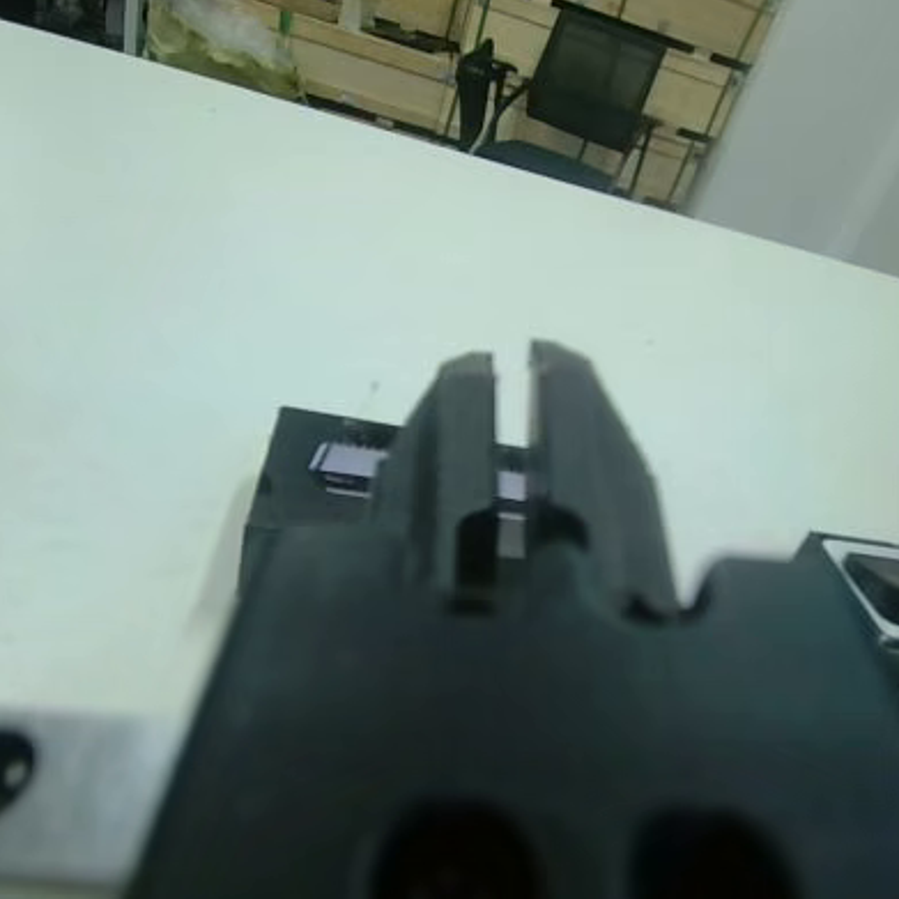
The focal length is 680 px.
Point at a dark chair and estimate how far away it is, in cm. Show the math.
Location: (594, 93)
Edge pixels: (461, 63), (644, 116)
Apparent span = sqrt((644 - 461)**2 + (116 - 63)**2) = 191 px
Real span ~ 69.9 cm
Distance = focal length * real span / apparent span = 680 * 69.9 / 191 = 248.9 cm
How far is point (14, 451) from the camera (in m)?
0.203
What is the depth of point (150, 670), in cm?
15.9
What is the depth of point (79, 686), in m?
0.152
